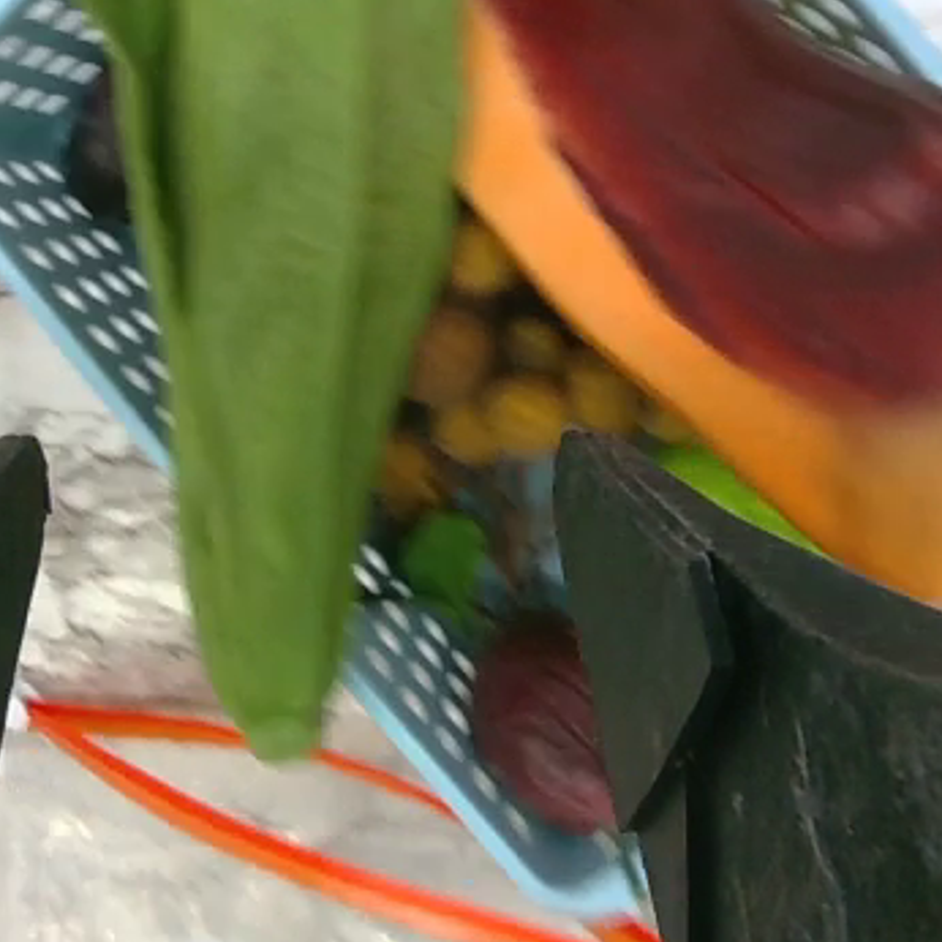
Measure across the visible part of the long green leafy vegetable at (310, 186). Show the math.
True size ≈ 7.2 cm
Edges: (136, 222), (451, 158)
Size in pixels = √((451 − 136)² + (222 − 158)²) = 321 px
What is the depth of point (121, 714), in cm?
38.9
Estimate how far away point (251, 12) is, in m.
0.21
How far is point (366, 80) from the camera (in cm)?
21.6
